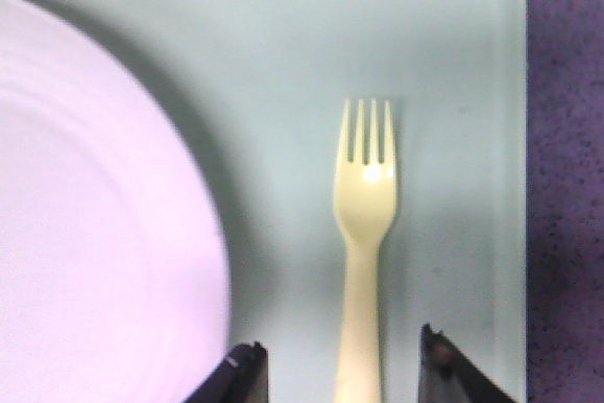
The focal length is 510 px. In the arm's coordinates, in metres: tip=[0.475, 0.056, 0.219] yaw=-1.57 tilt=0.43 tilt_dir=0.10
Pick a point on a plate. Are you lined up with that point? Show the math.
Plate: at (115, 292)
Where the gripper would land: (352, 332)
Gap right in the picture: about -0.096 m
Gap up in the picture: about 0.019 m
Picture right, in the arm's axes = (cos(yaw), sin(yaw)) = (cos(-1.57), sin(-1.57)) = (0.001, -1.000)
Picture up, in the arm's axes = (-sin(yaw), cos(yaw)) = (1.000, 0.001)
Move = gap right * picture right + gap up * picture up = -0.096 * (0.001, -1.000) + 0.019 * (1.000, 0.001) = (0.019, 0.096) m
New position = tip + move = (0.475, 0.056) + (0.019, 0.096) = (0.494, 0.152) m
Distance to move = sqrt(0.019^2 + 0.096^2) = 0.098 m
Lined up (within 0.02 m)? 0.098 >= 0.02, so no
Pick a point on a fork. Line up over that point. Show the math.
Fork: at (365, 183)
Where the gripper would land: (352, 332)
Gap right in the picture: about 0.007 m
Gap up in the picture: about 0.060 m
Picture right, in the arm's axes = (cos(yaw), sin(yaw)) = (cos(-1.57), sin(-1.57)) = (0.001, -1.000)
Picture up, in the arm's axes = (-sin(yaw), cos(yaw)) = (1.000, 0.001)
Move = gap right * picture right + gap up * picture up = 0.007 * (0.001, -1.000) + 0.060 * (1.000, 0.001) = (0.060, -0.007) m
New position = tip + move = (0.475, 0.056) + (0.060, -0.007) = (0.535, 0.049) m
Distance to move = sqrt(0.060^2 + (-0.007)^2) = 0.060 m
Lined up before the move (within 0.02 m)? 0.060 >= 0.02, so no
